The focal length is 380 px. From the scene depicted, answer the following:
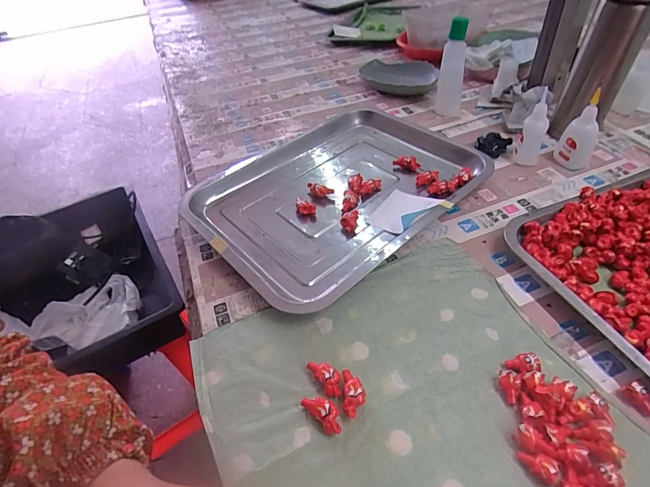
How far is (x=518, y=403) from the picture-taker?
0.304 metres

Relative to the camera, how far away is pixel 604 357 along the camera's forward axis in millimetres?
328

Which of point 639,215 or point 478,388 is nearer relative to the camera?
point 478,388

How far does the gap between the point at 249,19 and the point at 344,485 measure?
4.261 ft

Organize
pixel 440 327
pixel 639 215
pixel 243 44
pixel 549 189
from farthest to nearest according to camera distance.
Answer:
pixel 243 44
pixel 549 189
pixel 639 215
pixel 440 327

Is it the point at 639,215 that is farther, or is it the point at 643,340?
the point at 639,215

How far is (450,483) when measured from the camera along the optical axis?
272mm

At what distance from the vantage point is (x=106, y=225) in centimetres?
87.7

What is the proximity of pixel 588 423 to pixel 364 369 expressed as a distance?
170mm

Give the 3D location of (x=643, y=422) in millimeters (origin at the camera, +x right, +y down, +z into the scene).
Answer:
(240, 135, 290)

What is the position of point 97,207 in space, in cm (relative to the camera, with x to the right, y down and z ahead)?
(-53.4, -8.5, 90.2)

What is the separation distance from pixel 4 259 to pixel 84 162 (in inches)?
68.34

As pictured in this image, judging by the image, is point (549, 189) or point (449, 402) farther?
point (549, 189)

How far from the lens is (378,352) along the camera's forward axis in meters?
0.348

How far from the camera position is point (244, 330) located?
1.218 ft

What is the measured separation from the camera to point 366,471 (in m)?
0.281

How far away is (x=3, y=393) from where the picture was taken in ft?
0.882

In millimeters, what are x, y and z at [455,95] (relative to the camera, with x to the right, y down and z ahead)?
(208, -236, 614)

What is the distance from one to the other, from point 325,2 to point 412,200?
1.047m

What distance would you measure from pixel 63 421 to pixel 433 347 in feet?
0.926

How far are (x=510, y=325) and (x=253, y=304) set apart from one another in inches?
9.79

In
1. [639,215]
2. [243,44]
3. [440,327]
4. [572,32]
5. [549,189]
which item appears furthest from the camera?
[243,44]

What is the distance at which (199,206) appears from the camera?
1.598ft
